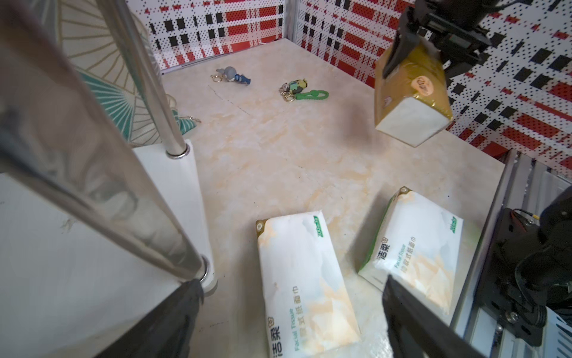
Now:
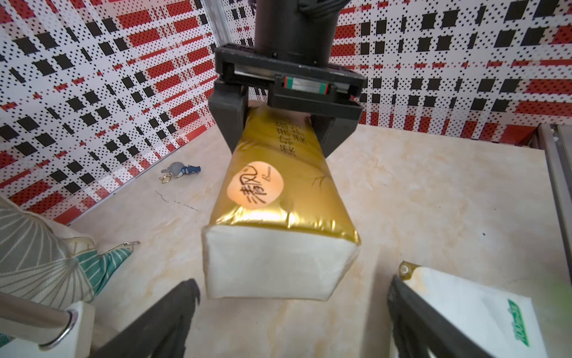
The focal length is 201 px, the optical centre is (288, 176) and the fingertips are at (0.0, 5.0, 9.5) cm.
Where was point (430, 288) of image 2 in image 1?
[416, 200]
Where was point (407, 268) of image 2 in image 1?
[405, 189]
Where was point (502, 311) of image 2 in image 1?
[448, 218]
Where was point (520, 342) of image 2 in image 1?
[451, 231]
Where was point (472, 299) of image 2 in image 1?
[436, 211]
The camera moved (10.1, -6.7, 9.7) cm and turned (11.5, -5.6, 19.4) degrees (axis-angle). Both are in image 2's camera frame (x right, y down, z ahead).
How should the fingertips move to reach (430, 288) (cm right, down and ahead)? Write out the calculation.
Match in image 1: (416, 200)
Lens distortion: small
With the camera's turn undone = (416, 200) rotated by (-11.5, 5.6, -19.4) degrees = (457, 192)
Parallax in y = 192 − 288 = -96 px
Pixels from centre = 192 − 176 = 16 px
Depth = (focal length × move down − pixels from centre × move ahead) ÷ parallax = (201 × (-6.7) − 16 × 9.7) ÷ (-96) = (-1346.7 − 155.2) ÷ (-96) = -1501.9 ÷ (-96) = 15.6 cm
Right of the camera ≈ 11.0 cm
Down from the camera ≈ 8.1 cm
Offset = (right, down, depth) − fingertips = (11.0, 8.1, 15.6) − (0.0, 5.0, 9.5) = (11.0, 3.1, 6.1) cm
Would the fingertips close on that exact spot? no
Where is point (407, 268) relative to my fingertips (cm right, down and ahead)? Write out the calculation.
Match in image 1: (405, 189)
Lens distortion: small
With the camera's turn undone = (405, 189) rotated by (-11.5, 5.6, -19.4) degrees = (439, 185)
Parallax in y = 185 − 268 = -83 px
Pixels from centre = 185 − 176 = 9 px
Depth = (focal length × move down − pixels from centre × move ahead) ÷ parallax = (201 × (-6.7) − 9 × 9.7) ÷ (-83) = (-1346.7 − 87.3) ÷ (-83) = -1434 ÷ (-83) = 17.3 cm
Right of the camera ≈ 10.2 cm
Down from the camera ≈ 7.4 cm
Offset = (right, down, depth) − fingertips = (10.2, 7.4, 17.3) − (0.0, 5.0, 9.5) = (10.2, 2.4, 7.8) cm
Would the fingertips close on that exact spot? no
